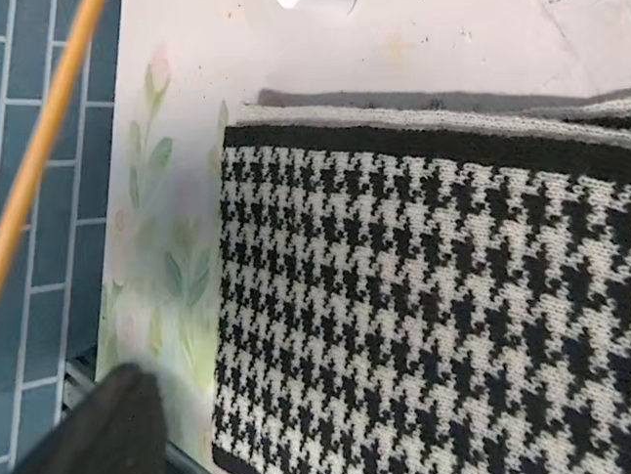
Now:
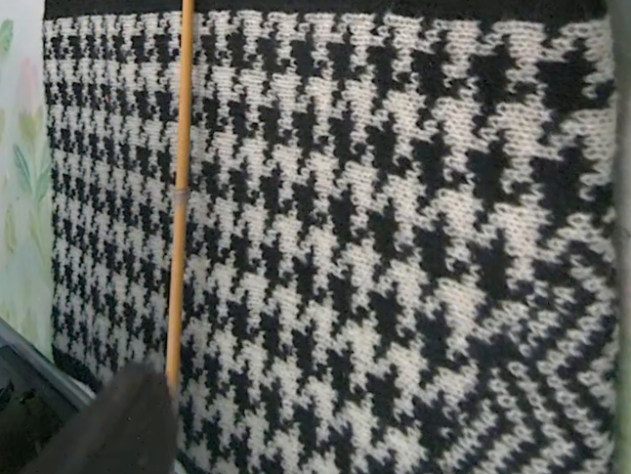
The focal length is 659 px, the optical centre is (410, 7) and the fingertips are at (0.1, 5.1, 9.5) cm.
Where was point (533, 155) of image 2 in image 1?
out of view
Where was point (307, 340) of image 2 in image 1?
[498, 448]
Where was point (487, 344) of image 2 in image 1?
out of view
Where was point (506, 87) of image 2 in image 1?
out of view
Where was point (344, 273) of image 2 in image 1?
[538, 389]
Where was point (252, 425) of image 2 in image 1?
out of view
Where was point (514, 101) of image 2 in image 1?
out of view
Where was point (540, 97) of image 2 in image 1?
out of view
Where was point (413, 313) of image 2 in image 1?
[608, 427]
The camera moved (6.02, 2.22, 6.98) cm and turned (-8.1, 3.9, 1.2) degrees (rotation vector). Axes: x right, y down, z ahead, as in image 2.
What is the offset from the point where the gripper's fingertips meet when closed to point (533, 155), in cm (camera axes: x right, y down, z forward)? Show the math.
Match in image 1: out of view, so can't triangulate
Depth by eye ≈ 17.9 cm
Right of the camera ≈ 3.3 cm
Down from the camera ≈ 3.7 cm
Offset = (right, down, depth) - fingertips = (3.3, 3.7, 17.9) - (0.1, 5.1, 9.5) = (3.2, -1.4, 8.4) cm
Between the fingers? no
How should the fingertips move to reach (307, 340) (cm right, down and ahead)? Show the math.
Match in image 1: (498, 448)
Lens distortion: small
Corrected for the turn = (498, 448) rotated by (8.1, -3.9, -1.2) degrees = (455, 320)
Disparity in x = 455 - 307 = 148 px
Pixels from centre = 455 - 410 = 45 px
Depth = (focal length · move right - pixels from centre · move ahead) / disparity = (659 · 6.02 - 45 · 6.98) / 148 = (3967.18 - 314.1) / 148 = 3653.08 / 148 = 24.7 cm
Right of the camera ≈ -3.9 cm
Down from the camera ≈ 11.6 cm
Offset = (right, down, depth) - fingertips = (-3.9, 11.6, 24.7) - (0.1, 5.1, 9.5) = (-4.0, 6.5, 15.2) cm
Between the fingers? no
